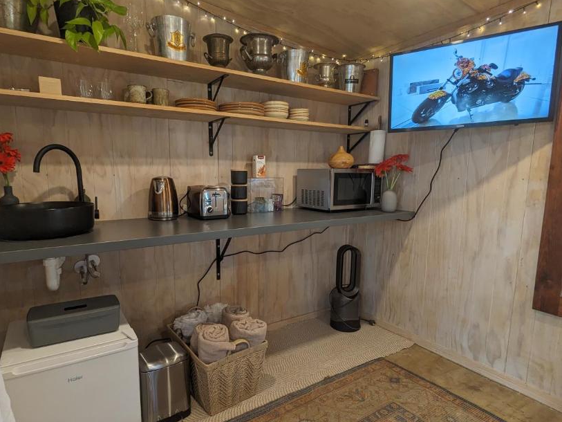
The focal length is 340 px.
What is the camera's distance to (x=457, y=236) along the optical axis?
7.23 feet

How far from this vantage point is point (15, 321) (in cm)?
147

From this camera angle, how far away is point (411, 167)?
2429 millimetres

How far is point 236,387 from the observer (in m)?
1.71

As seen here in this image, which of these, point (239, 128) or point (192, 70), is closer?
point (192, 70)

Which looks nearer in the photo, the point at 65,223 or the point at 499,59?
the point at 65,223

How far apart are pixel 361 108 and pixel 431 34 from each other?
0.64 m

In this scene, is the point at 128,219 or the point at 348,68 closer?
the point at 128,219

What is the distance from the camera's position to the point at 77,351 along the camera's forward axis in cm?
125

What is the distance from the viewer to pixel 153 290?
1.96 meters

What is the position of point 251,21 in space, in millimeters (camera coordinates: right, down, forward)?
(-186, -1149, 2125)

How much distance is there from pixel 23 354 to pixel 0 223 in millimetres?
486

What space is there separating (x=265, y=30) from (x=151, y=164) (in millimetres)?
1140

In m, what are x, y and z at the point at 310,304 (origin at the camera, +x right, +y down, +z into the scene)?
(0.23, 0.75, 2.77)

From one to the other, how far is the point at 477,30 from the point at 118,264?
2.42 metres

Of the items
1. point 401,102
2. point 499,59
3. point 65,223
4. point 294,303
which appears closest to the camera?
point 65,223

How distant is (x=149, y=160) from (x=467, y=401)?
84.4 inches

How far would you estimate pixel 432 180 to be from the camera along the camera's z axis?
2.32 m

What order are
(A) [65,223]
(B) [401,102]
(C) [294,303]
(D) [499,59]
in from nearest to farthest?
1. (A) [65,223]
2. (D) [499,59]
3. (B) [401,102]
4. (C) [294,303]

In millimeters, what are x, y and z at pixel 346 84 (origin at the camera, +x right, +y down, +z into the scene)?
(442, -863, 2409)

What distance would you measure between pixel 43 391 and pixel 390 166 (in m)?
2.16

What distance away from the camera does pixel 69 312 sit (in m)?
1.31

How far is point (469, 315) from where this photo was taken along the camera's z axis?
2.16m
